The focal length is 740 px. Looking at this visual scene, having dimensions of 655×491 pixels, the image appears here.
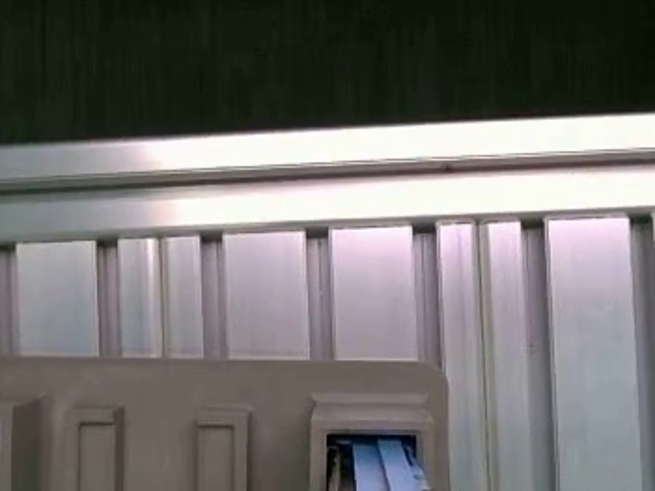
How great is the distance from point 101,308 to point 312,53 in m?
0.905

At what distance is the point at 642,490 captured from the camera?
0.873 feet

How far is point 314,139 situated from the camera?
0.277 metres

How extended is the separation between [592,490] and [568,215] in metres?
0.102

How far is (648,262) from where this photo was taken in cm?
27.3

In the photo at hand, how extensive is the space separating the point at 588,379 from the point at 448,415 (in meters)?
0.053

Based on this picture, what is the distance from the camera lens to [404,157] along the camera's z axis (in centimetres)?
27.6

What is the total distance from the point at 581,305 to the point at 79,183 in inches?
7.62

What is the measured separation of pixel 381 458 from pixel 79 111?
104.2 cm

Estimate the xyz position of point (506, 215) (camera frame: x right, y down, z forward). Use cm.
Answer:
(6.7, -1.1, 27.5)

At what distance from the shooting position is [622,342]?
0.886 feet

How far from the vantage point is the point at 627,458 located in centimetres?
26.7

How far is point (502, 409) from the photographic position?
0.270 meters

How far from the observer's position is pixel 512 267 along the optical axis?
0.274 m

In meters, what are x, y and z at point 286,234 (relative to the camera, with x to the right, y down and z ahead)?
(-0.015, -0.004, 0.277)

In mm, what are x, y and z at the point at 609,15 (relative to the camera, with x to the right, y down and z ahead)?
(422, -343, 1114)

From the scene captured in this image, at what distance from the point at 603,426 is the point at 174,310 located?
16.5 cm

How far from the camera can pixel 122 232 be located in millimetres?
279
